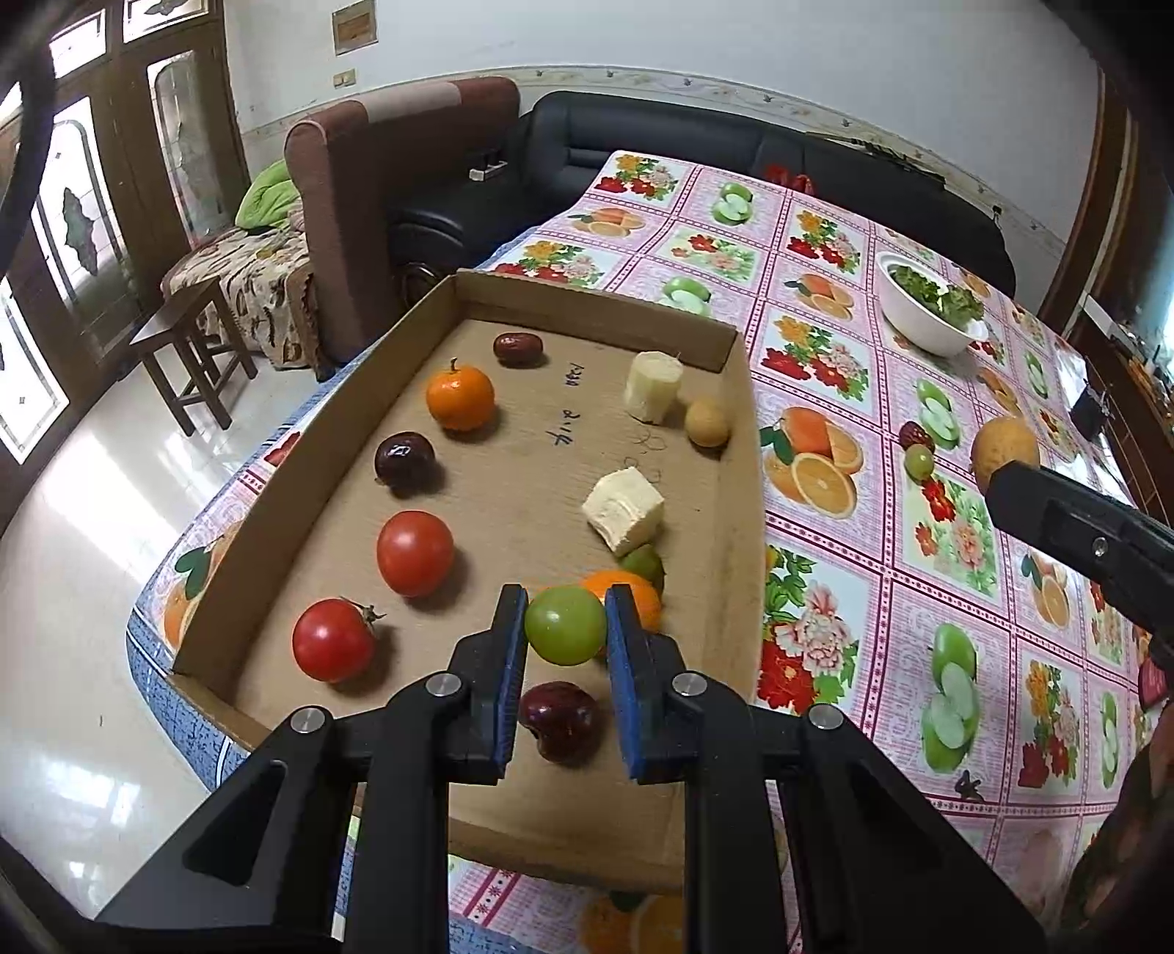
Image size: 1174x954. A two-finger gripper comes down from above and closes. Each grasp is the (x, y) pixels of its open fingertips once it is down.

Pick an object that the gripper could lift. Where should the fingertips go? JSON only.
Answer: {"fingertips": [[477, 360], [555, 346]]}

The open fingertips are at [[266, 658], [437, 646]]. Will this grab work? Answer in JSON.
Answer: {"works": true}

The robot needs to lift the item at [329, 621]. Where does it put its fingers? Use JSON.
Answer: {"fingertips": [[270, 636], [435, 665]]}

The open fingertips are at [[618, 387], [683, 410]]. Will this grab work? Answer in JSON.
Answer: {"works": true}

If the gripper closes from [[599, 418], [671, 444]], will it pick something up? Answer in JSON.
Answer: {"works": false, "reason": "misses"}

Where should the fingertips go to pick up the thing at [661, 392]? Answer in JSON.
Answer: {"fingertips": [[609, 387], [691, 409]]}

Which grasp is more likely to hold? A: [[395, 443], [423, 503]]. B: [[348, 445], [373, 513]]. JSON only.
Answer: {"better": "A", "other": "slips"}

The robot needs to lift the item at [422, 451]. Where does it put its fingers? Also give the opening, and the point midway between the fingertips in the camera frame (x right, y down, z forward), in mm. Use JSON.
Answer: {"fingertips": [[379, 437], [451, 501]], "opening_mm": 62, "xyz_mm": [-77, -7, 219]}

